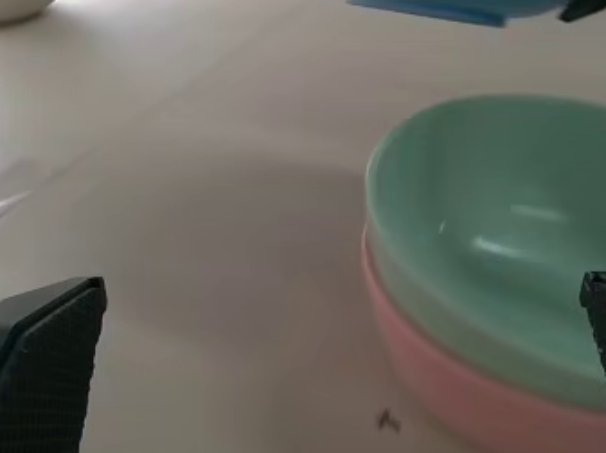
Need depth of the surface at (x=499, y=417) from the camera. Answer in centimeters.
18.4 cm

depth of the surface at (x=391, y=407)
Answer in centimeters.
23.5 cm

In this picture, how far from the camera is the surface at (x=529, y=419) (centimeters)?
17.8 cm

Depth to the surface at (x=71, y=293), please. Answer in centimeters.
9.3 cm

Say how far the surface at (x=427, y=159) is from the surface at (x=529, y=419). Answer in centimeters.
10.3 cm

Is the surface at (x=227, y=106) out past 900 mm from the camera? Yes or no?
no

